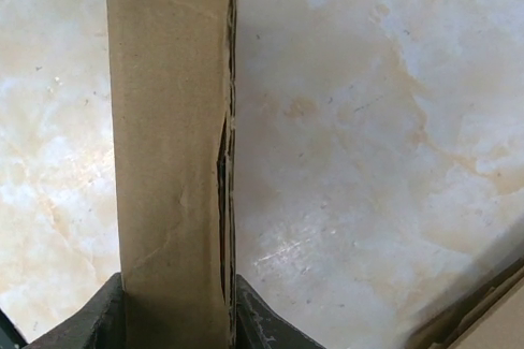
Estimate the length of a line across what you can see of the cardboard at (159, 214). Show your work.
Actual size: about 2.9 cm
Endpoints: (118, 214), (232, 214)
Size in pixels = 232 - 118 = 114 px
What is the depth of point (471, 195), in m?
0.24
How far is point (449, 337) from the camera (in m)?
0.24
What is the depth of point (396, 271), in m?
0.25
